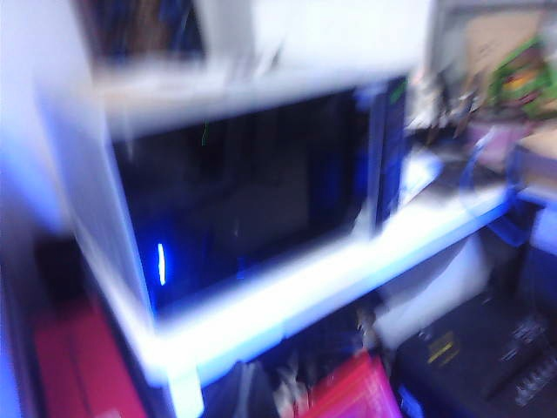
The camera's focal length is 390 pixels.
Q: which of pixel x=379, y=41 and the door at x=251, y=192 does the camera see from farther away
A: pixel x=379, y=41
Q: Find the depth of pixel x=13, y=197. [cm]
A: 84.9 cm
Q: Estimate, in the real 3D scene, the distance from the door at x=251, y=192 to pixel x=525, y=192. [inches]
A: 24.3 in
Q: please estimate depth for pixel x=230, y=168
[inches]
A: 16.9 in
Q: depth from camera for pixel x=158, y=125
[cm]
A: 36.5 cm
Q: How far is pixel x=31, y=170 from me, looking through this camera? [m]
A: 0.852 m
